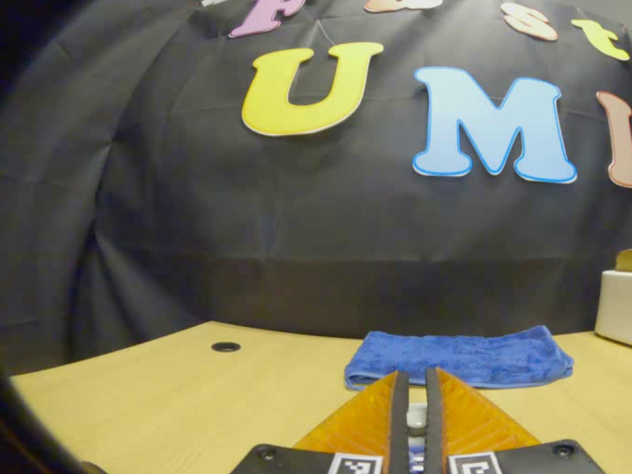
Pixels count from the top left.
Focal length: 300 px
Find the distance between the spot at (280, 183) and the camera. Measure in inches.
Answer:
25.3 inches.
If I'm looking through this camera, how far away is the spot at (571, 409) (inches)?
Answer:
7.7 inches.
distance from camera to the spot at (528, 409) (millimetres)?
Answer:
232 millimetres.
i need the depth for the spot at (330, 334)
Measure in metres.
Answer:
0.612 metres.
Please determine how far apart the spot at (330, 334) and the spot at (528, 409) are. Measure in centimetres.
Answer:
43.5 centimetres.
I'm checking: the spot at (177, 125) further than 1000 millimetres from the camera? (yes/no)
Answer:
No.
